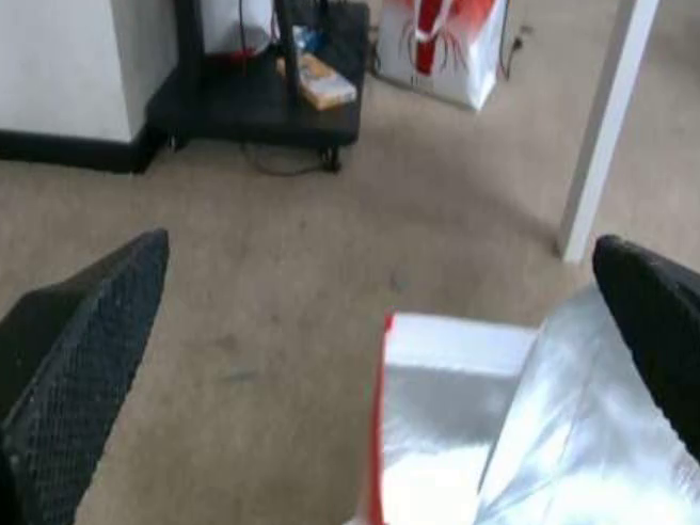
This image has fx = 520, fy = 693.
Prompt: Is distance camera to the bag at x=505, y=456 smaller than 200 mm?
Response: No.

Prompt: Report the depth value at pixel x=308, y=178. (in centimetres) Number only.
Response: 100.2

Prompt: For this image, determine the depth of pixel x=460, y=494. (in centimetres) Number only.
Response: 36.5

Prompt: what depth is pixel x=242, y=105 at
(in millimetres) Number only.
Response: 1017

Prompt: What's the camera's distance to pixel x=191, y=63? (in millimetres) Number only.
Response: 985

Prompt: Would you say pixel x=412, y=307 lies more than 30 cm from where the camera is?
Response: Yes.

